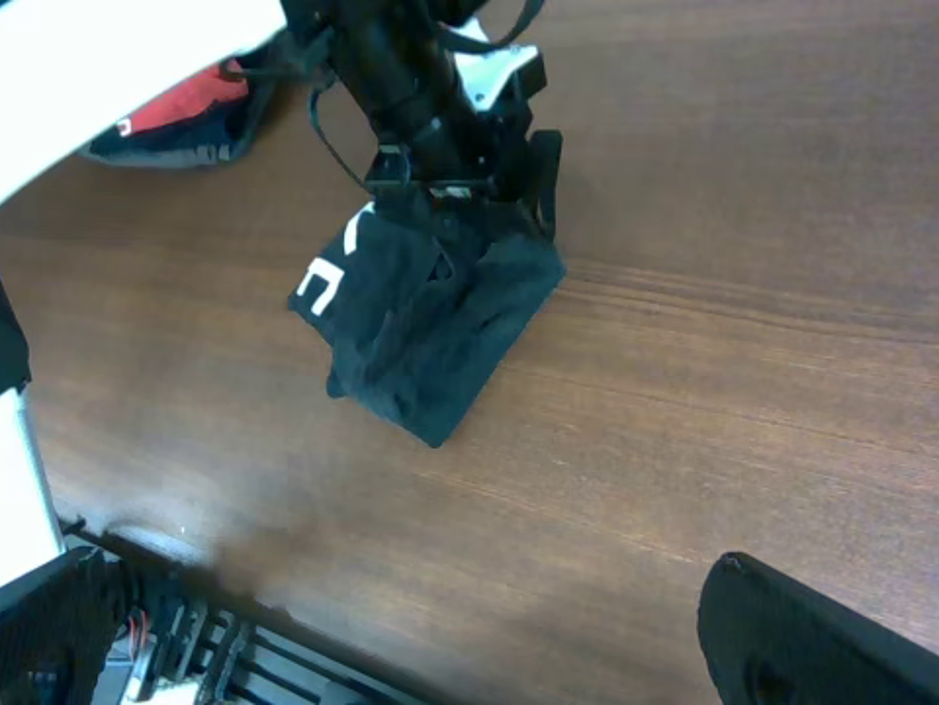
> Would the gripper have to move left or right to meet the dark garment seen at (x=448, y=281)?
right
> depth of the dark garment seen at (x=448, y=281)
Answer in cm.
51.3
